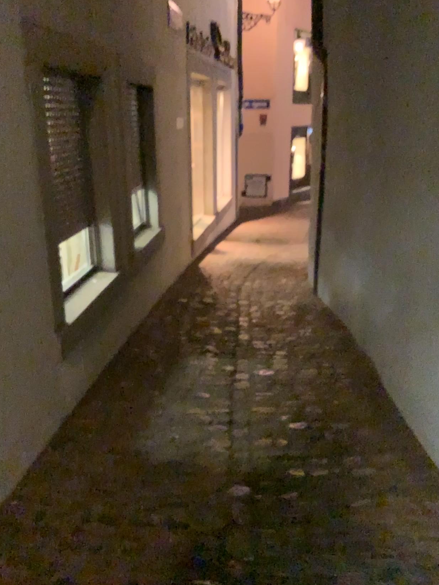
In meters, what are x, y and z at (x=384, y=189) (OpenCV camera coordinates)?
(0.95, -0.59, 3.24)

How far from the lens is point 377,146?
3365 mm

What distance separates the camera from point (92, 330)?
123 inches

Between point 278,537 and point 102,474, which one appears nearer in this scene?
point 278,537

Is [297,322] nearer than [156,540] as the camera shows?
No

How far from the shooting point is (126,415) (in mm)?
2821

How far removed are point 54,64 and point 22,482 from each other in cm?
179

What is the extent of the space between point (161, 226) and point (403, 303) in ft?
8.60

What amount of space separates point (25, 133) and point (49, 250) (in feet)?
1.73

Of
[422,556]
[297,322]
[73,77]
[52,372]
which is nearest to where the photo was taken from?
[422,556]

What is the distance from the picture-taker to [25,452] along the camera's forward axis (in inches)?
89.5

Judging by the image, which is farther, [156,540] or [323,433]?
[323,433]

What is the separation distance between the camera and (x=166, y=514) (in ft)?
6.85

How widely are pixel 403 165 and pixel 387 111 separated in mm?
420

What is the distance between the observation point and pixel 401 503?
2.10 metres

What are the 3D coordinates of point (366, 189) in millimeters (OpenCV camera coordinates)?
(948, -667, 3647)

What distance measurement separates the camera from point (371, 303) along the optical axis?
3.52 meters

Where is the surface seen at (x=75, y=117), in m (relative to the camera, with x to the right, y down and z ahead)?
(-0.77, -0.94, 3.04)

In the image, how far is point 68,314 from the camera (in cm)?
290

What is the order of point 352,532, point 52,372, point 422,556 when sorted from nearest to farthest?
point 422,556 → point 352,532 → point 52,372

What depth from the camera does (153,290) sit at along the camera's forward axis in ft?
15.6

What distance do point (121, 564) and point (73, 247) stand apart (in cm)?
177

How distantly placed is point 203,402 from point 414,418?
1.05 metres
